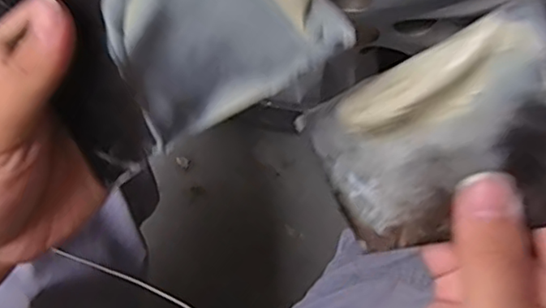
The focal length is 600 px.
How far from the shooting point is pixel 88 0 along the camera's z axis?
20.4cm

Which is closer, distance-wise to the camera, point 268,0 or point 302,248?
point 268,0

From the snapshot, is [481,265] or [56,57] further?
[481,265]

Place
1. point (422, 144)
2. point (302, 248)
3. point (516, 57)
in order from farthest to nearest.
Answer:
point (302, 248) > point (422, 144) > point (516, 57)

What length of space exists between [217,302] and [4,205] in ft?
1.902

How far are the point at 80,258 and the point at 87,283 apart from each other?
22 mm

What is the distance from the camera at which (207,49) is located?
0.684ft

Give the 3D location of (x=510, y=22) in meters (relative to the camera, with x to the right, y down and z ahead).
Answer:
(0.076, -0.044, 0.210)

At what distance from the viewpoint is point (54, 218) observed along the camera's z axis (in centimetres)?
25.1

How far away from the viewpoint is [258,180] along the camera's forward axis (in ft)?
2.585

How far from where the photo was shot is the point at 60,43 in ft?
0.668

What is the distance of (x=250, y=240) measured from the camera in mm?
786

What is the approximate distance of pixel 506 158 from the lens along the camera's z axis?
233mm

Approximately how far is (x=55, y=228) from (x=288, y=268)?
54.9 cm

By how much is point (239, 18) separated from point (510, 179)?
0.114 metres

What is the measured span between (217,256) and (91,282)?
1.094 feet

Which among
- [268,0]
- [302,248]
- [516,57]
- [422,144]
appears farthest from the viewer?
[302,248]

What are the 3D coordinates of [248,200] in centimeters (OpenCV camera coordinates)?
(-3.5, 5.9, 78.8)

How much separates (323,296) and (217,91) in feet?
1.176

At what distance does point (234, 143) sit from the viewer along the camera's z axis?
783 mm

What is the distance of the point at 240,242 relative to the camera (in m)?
0.785

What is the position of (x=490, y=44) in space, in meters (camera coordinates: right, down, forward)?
(0.072, -0.038, 0.216)
